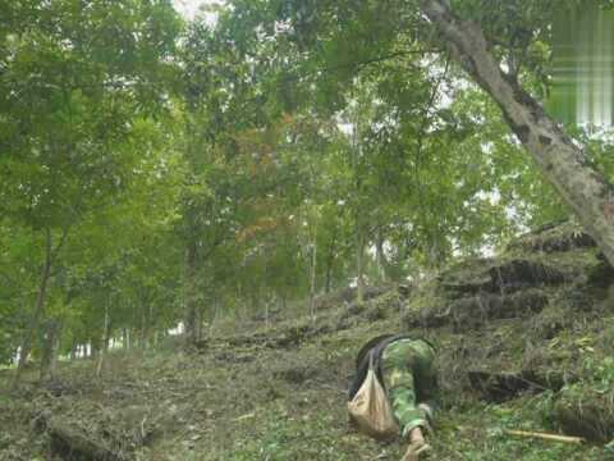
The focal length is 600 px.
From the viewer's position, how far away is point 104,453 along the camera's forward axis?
7567 mm

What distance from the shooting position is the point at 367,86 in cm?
1689

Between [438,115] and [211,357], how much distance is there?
916 centimetres

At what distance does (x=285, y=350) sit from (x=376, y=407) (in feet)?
30.5

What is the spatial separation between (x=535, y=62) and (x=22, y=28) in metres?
6.42

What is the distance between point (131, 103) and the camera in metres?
8.28

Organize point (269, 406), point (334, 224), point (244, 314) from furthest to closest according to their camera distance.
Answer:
point (244, 314)
point (334, 224)
point (269, 406)

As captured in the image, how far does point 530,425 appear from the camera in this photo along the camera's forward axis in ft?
18.2

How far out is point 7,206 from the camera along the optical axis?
10218 mm

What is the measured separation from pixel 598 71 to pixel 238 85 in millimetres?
5568

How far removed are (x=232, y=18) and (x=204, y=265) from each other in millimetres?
13914

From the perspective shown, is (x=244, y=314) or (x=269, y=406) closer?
(x=269, y=406)

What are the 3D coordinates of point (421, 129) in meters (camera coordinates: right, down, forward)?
(2.16, -1.90, 11.15)

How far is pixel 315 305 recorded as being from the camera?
28627 millimetres

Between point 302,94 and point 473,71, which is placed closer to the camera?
point 473,71

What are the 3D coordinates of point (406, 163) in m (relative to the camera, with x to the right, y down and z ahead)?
(1.94, -1.31, 11.55)

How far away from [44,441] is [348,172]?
14.3 meters

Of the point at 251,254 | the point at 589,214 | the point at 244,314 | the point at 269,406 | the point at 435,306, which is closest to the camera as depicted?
the point at 589,214

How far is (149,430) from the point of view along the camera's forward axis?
8.49m

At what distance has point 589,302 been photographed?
7.87 m

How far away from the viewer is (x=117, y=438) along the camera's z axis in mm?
7996

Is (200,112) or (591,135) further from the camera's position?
(591,135)

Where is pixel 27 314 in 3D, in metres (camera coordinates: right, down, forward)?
(-7.97, 2.39, 17.45)
